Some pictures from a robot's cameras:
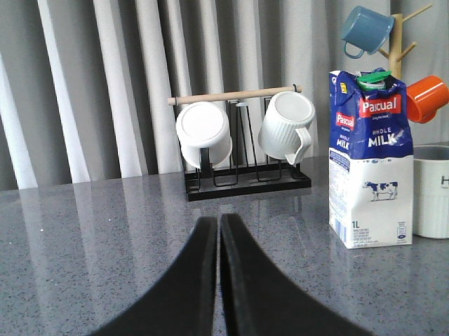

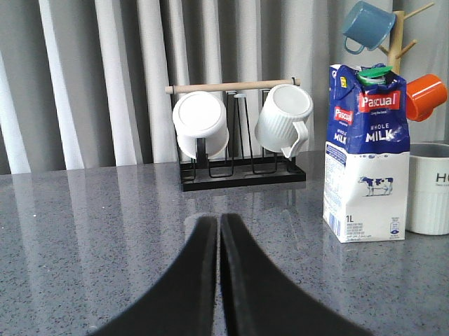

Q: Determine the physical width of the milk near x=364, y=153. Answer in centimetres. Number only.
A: 10.0
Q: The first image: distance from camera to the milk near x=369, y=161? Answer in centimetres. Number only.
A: 36.8
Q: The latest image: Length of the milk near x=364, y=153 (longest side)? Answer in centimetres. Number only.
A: 19.7
